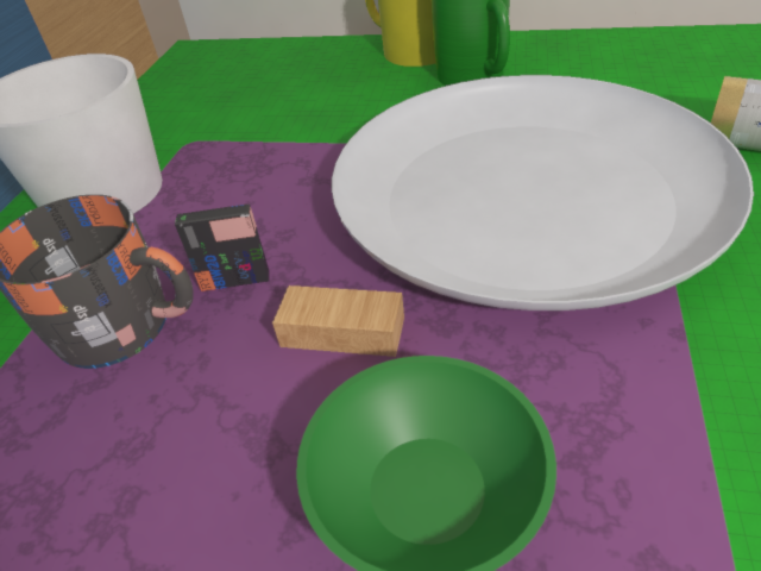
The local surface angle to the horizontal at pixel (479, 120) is 22 degrees.
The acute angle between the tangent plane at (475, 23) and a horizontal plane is 89 degrees.
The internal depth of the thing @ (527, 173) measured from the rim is 2.7cm.
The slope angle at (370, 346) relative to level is 90 degrees.
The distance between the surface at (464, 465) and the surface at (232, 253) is 19.5cm.
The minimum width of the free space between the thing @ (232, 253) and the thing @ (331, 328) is 3.5cm.
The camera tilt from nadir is 47 degrees.
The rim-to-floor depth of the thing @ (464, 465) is 2.8cm.
